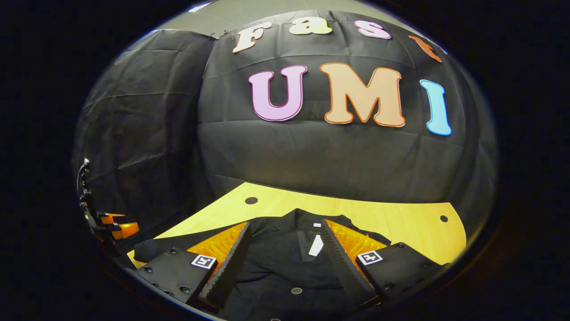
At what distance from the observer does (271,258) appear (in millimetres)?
326

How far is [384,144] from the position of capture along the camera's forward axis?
505mm

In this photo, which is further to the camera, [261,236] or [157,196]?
[157,196]

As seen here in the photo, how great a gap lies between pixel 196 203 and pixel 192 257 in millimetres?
1131

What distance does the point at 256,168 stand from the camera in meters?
0.79

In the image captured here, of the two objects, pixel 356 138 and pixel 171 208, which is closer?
pixel 356 138

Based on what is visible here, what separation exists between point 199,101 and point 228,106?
1.045 feet

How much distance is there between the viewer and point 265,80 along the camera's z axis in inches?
23.46

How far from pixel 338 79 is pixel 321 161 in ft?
1.42

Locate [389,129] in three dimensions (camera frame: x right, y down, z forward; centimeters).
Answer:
(45.6, -21.2, 47.2)

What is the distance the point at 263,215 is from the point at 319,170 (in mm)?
343

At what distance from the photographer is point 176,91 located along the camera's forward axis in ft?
1.99

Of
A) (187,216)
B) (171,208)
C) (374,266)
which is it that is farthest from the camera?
(187,216)

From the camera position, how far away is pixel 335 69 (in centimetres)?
44.4

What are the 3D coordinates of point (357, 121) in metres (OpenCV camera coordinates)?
(0.318, -0.251, 0.522)

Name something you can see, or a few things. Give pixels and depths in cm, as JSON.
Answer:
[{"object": "black cloth wall", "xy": [311, 151], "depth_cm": 65.0}, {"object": "collar", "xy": [307, 223], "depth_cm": 46.4}]

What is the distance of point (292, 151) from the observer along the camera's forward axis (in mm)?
680

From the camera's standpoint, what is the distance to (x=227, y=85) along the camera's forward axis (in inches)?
26.94
